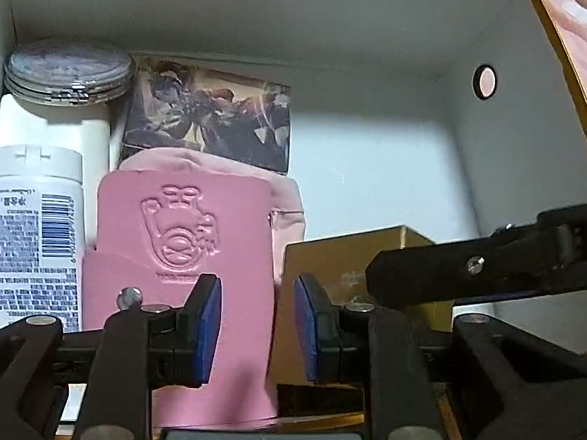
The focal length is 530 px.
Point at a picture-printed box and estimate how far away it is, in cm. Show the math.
Pixel: (210, 114)
Opposite edges: (129, 105), (290, 121)
Apparent size = √((290 − 129)² + (121 − 105)²) = 162 px
True size ≈ 8.9 cm
Distance from the camera = focal length × true size / apparent size = 530 × 8.9 / 162 = 29.1 cm
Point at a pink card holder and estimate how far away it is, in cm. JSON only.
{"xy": [175, 241], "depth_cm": 20.5}
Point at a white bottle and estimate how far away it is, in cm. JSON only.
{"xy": [27, 241], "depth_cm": 19.3}
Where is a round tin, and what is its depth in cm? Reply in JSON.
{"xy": [67, 72], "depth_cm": 24.8}
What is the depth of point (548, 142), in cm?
26.7
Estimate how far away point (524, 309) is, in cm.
27.6
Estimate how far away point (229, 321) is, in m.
0.20
